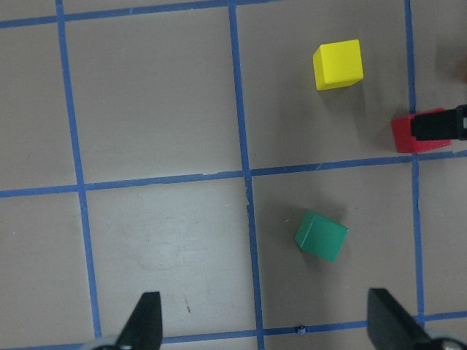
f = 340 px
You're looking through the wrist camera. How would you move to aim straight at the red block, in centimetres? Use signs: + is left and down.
-21, -7
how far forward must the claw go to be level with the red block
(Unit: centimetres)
30
